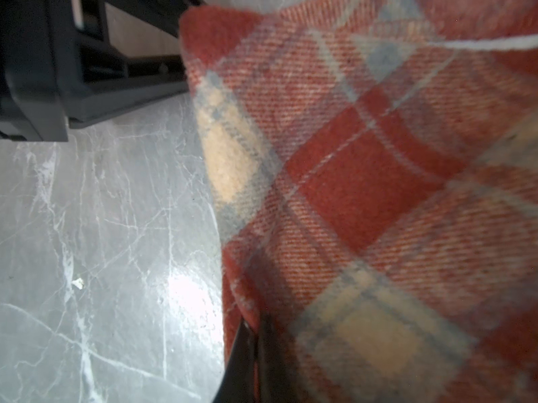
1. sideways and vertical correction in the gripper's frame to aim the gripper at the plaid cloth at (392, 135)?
right by 2.1 in, up by 2.7 in
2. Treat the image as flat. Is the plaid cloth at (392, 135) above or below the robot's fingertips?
above
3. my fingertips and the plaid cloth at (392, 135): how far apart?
about 3.5 in
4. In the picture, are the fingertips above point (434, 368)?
yes
